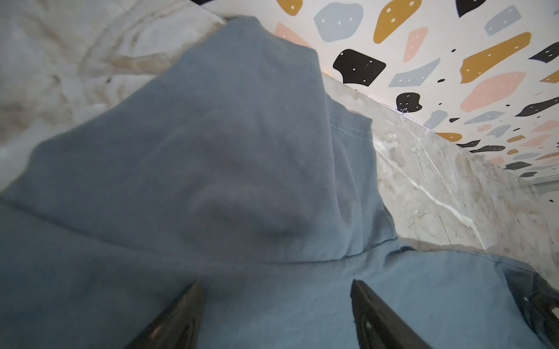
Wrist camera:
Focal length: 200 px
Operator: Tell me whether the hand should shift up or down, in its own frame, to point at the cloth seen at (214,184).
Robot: up
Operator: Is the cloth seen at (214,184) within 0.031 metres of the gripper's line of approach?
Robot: no
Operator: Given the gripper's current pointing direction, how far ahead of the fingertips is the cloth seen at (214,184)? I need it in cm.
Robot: 3.8 centimetres
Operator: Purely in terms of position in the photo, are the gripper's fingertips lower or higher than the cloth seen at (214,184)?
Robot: lower
